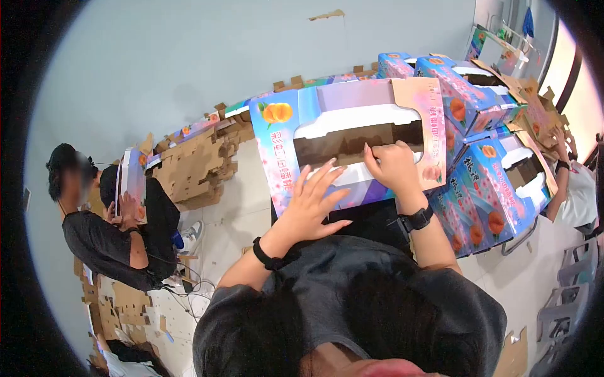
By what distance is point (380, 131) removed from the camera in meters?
0.436

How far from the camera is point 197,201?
1.150 m

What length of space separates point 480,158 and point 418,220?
22.9 cm

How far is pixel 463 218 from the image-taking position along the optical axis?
1.440 ft

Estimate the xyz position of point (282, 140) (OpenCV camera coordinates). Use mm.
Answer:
(-62, -83, 338)

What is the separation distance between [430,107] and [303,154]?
0.305 metres

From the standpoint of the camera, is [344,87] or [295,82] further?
[295,82]

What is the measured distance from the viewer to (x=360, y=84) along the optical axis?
0.314 m

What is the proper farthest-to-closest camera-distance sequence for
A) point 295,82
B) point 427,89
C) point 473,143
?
1. point 295,82
2. point 473,143
3. point 427,89

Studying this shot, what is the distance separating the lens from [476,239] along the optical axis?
382mm

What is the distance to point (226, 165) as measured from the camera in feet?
4.167

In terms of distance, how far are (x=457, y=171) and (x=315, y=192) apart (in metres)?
0.412

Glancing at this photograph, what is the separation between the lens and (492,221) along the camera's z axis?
310 millimetres

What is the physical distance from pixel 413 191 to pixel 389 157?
0.080m

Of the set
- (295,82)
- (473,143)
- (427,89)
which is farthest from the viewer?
(295,82)

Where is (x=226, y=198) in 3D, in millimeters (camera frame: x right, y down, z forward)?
(-606, 81, 1181)

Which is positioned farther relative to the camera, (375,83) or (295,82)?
(295,82)

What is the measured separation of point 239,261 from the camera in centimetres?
34.9

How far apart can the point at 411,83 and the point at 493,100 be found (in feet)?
0.798

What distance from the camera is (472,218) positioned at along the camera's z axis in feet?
1.301

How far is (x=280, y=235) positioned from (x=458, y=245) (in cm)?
53.2

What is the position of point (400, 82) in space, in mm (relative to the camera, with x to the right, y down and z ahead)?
(158, -198, 305)

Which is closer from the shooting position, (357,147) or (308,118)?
(308,118)
